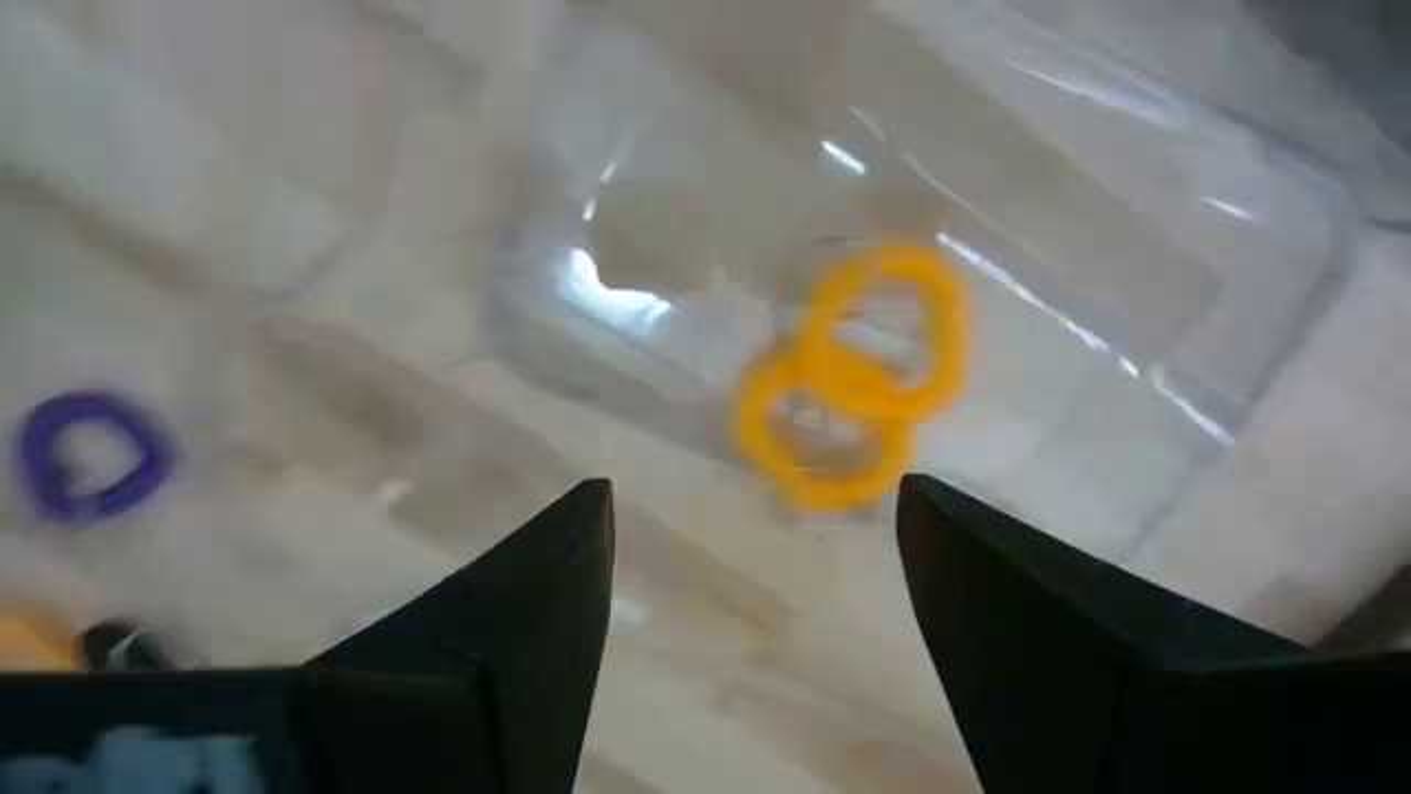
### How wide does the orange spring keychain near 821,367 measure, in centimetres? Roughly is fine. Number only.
5

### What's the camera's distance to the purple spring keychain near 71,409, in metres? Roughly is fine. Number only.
0.24

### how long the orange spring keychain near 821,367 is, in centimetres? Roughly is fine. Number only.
9

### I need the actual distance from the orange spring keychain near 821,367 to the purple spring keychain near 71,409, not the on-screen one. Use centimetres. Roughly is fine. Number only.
25

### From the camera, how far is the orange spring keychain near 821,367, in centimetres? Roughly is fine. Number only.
22

